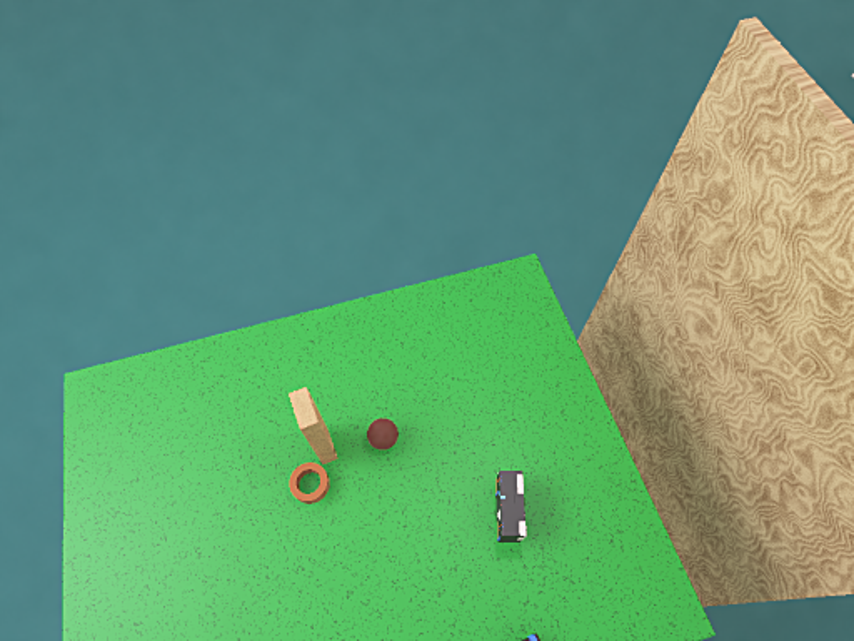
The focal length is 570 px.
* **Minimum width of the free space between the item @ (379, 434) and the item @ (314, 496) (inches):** 2.7
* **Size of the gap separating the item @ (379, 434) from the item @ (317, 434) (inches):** 1.8
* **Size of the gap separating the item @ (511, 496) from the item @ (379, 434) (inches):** 5.5
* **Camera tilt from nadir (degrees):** 28
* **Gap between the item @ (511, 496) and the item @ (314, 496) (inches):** 8.7
